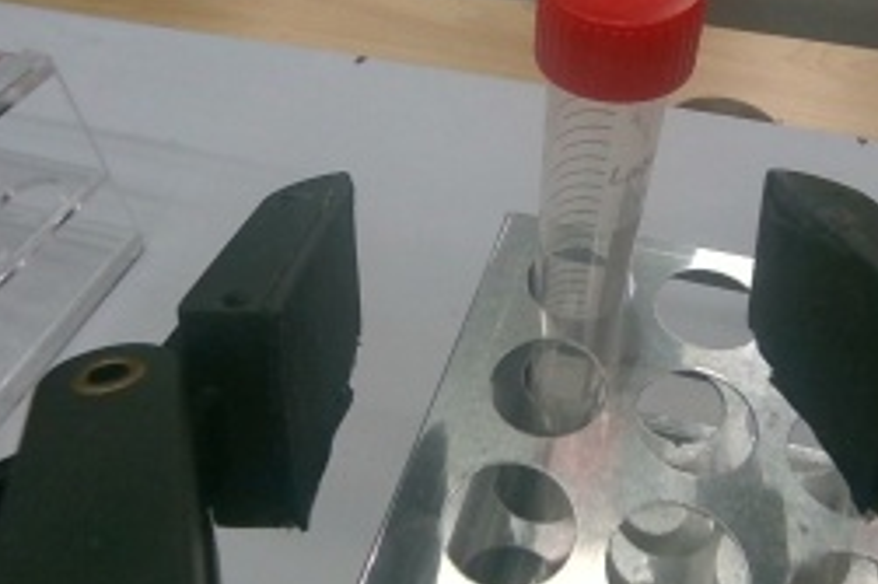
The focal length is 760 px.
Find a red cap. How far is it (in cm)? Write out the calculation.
Position in the image: (620, 15)
Opposite edges: (536, 22), (701, 22)
Span in the image = 701 - 536 = 165 px
Real span ≈ 2.0 cm
Depth = focal length · real span / span in the image = 760 · 2.0 / 165 = 9.2 cm
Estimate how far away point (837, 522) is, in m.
0.106
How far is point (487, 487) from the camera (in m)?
0.111
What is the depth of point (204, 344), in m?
0.072
